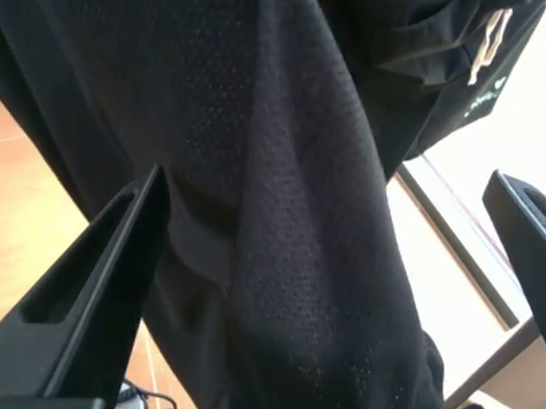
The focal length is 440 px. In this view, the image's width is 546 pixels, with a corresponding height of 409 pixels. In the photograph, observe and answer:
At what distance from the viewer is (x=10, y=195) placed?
1.50 meters

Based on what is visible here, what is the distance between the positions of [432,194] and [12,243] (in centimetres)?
136.3

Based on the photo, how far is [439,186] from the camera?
145.6cm

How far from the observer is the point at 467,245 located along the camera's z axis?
1295 millimetres

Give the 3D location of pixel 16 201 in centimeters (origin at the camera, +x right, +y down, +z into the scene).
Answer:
(-85.9, -1.1, 148.7)

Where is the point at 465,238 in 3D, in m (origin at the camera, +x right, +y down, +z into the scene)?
(0.599, 0.106, 1.310)

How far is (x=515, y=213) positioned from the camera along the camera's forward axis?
118 millimetres

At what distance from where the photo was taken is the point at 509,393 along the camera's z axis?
0.97m

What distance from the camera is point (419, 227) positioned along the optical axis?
1404 millimetres

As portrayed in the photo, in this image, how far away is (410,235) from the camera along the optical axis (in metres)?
1.38

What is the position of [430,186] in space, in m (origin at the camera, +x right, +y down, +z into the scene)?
(0.543, -0.062, 1.458)

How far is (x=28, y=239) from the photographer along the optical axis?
1385mm

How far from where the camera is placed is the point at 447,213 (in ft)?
4.53
